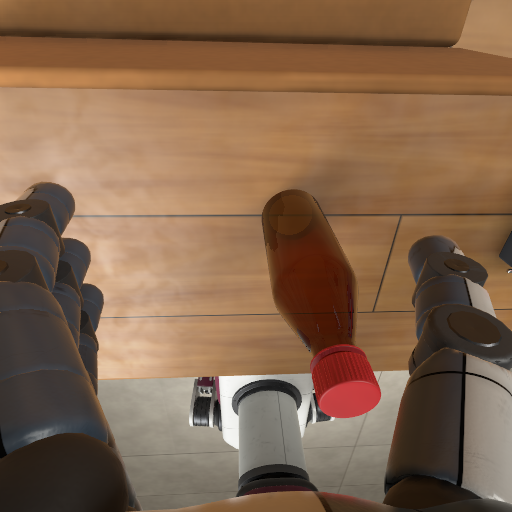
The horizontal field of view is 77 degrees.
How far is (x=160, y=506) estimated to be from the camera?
2.56m

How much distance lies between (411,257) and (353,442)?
96.82 inches

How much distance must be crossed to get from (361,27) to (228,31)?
0.06 metres

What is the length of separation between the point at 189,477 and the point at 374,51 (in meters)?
2.81

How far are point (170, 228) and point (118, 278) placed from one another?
0.09 metres

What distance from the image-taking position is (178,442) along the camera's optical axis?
6.732 ft

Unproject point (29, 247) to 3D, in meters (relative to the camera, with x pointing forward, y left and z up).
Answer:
(0.080, 0.056, 0.002)

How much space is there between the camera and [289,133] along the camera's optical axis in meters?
0.29

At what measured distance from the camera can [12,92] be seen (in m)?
0.26

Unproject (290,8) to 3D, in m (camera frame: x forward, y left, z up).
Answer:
(0.140, -0.015, 0.107)

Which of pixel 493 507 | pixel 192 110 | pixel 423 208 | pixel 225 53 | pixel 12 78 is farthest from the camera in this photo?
pixel 423 208

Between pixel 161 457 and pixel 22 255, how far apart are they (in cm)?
253.1

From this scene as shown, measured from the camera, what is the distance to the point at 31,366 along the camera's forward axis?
0.05 metres

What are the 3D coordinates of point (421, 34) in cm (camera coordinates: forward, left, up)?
(14.7, -7.6, 10.1)

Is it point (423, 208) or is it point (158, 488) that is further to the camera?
point (158, 488)

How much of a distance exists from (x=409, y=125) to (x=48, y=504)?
34.0 cm

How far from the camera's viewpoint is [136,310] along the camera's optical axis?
0.40 metres

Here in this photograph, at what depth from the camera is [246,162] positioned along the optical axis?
306 mm

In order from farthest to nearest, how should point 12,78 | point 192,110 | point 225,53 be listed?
point 192,110 → point 225,53 → point 12,78

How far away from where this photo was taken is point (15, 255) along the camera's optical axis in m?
0.07

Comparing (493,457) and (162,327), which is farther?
(162,327)

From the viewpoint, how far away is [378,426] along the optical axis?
6.797 feet

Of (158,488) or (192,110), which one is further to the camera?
(158,488)
